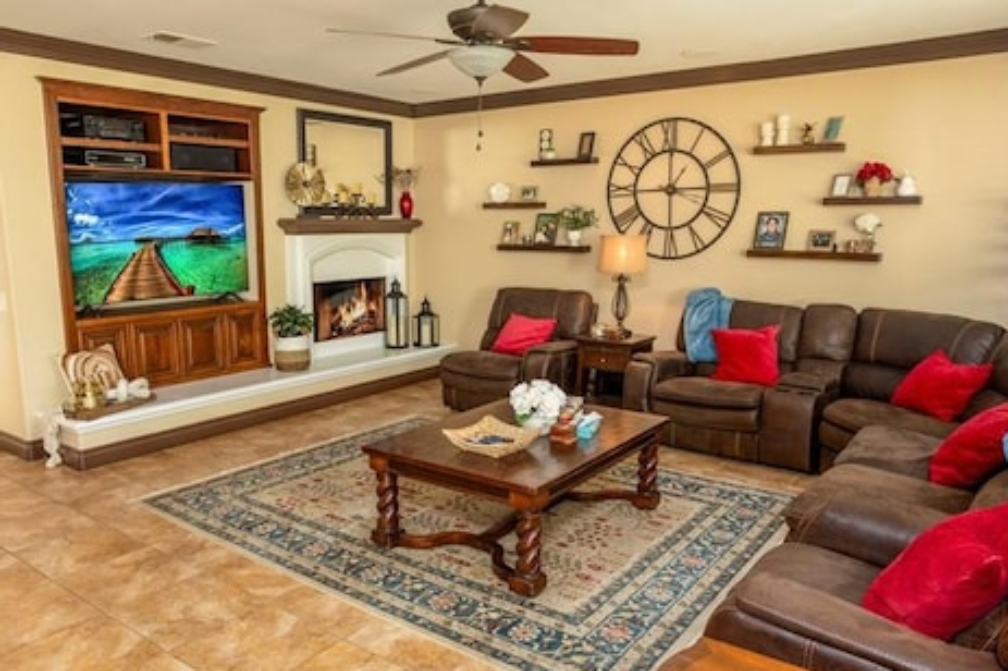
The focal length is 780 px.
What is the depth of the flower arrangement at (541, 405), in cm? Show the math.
Edges: (508, 401), (567, 401)
True size ≈ 29.7 cm
Size in the image = 567 − 508 = 59 px
Distance from the camera = focal length × true size ÷ size in the image = 780 × 29.7 ÷ 59 = 392.6 cm
